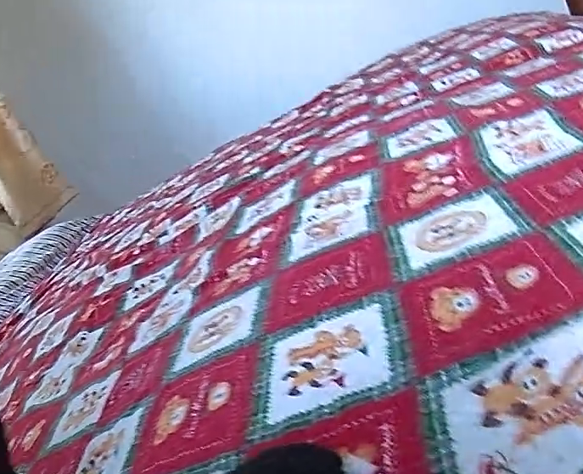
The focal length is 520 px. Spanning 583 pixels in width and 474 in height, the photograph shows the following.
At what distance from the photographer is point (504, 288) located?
0.253m

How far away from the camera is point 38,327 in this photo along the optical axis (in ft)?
2.726

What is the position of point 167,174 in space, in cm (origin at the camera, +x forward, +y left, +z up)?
(258.1, 62.6, 33.0)

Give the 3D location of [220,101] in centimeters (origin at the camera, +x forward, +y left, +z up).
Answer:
(243.5, 35.4, 65.3)

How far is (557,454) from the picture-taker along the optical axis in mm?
143

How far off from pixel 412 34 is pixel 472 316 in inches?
88.88

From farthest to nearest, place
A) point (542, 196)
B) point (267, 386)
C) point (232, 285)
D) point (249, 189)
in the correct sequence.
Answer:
point (249, 189) > point (232, 285) > point (542, 196) > point (267, 386)

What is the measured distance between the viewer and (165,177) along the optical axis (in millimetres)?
2589

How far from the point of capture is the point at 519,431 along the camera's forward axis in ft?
0.536

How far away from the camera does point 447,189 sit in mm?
422

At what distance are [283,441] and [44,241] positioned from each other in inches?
60.71

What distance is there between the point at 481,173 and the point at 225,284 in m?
0.250

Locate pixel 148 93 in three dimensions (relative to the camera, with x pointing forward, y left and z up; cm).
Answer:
(243.4, 71.2, 71.7)

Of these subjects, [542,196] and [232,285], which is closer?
[542,196]

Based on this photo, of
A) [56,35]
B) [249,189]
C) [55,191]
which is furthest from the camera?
[56,35]

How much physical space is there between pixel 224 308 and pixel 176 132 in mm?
2218

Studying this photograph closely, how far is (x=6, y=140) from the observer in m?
1.905

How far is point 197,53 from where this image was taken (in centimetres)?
235.0

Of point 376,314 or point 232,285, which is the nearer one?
point 376,314

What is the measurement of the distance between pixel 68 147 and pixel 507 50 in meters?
2.312

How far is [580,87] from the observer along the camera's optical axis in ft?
1.625

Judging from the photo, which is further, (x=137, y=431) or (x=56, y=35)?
(x=56, y=35)

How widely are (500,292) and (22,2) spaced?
110.69 inches
